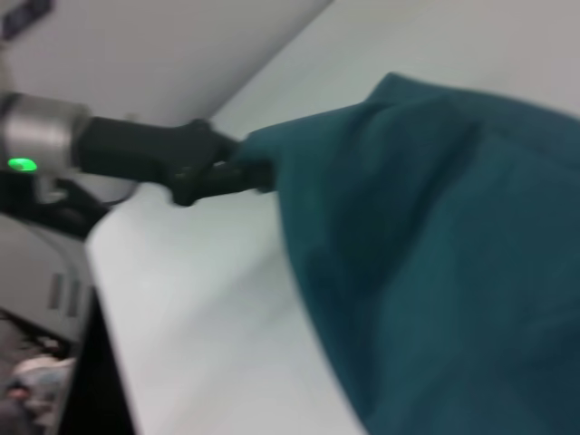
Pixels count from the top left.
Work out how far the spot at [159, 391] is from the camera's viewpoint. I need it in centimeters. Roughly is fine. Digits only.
45

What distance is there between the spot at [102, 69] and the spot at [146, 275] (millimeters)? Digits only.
257

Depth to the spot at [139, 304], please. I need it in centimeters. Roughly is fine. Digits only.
54

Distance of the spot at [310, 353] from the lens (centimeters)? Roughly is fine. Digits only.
39

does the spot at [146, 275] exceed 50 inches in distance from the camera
no

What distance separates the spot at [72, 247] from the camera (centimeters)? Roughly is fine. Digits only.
179

